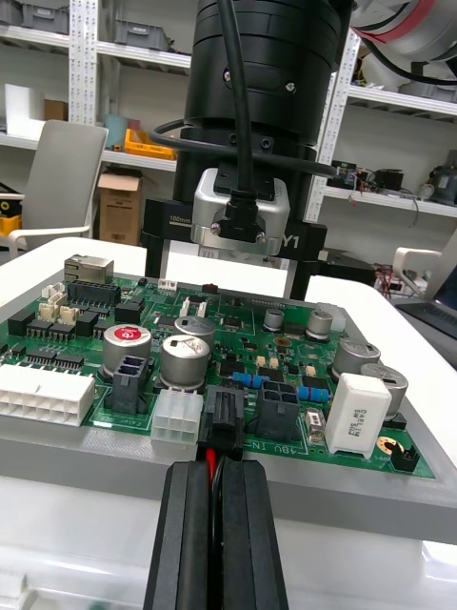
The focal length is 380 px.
Does the gap between the lens and the spot at <268, 410> exceed 6 cm? (yes/no) Yes.
what is the distance from camera to the spot at <132, 72> minus the distance to the spot at <354, 387>
(in cm) Digits only. 221.8
The spot at <63, 456> or the spot at <327, 247>: which one is nearer the camera? spot at <63, 456>
What's the as-the-crow-flies distance from the spot at <63, 456> to the spot at <354, 387> (cm)? Digits only. 8.9
What's the z-distance of the spot at <121, 121> from the camera (cm)? Digits only. 227.7
Compute the depth of the spot at <228, 592> in camera coordinates. (in cm) Digits only. 6.8
How far are the spot at <228, 592> and the spot at <327, 247> from each other (cm)? Digits only. 281.0
